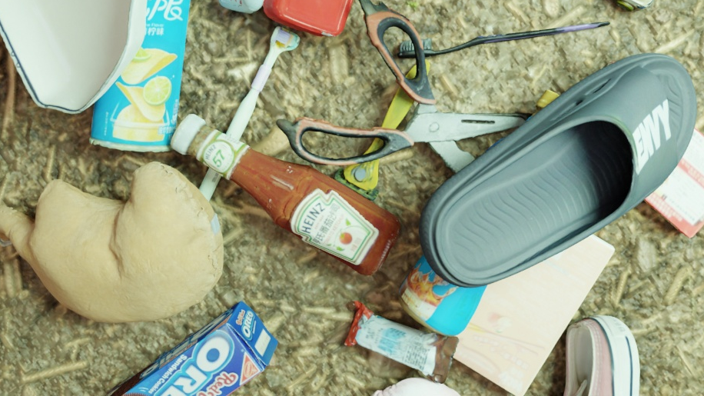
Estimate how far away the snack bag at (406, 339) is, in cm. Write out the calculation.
Edge pixels: (350, 325), (451, 362)
Real span parallel to the image plane ≈ 9.5 cm
Span in the image = sqrt((451 - 350)^2 + (362 - 325)^2) = 108 px
Focal length ≈ 710 px
Depth = focal length * real span / span in the image = 710 * 9.5 / 108 = 62.5 cm
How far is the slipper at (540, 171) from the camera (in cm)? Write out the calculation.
Edge pixels: (435, 270), (692, 81)
Real span parallel to the image plane ≈ 24.1 cm
Span in the image = sqrt((692 - 435)^2 + (270 - 81)^2) = 319 px
Depth = focal length * real span / span in the image = 710 * 24.1 / 319 = 53.6 cm
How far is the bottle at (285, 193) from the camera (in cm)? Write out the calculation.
Edge pixels: (177, 126), (388, 251)
Real span parallel to the image plane ≈ 21.0 cm
Span in the image = sqrt((388 - 177)^2 + (251 - 126)^2) = 245 px
Depth = focal length * real span / span in the image = 710 * 21.0 / 245 = 60.9 cm
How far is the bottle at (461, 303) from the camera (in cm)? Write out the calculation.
Edge pixels: (558, 93), (410, 316)
Real span parallel to the image plane ≈ 22.5 cm
Span in the image = sqrt((558 - 410)^2 + (316 - 93)^2) = 268 px
Depth = focal length * real span / span in the image = 710 * 22.5 / 268 = 59.6 cm
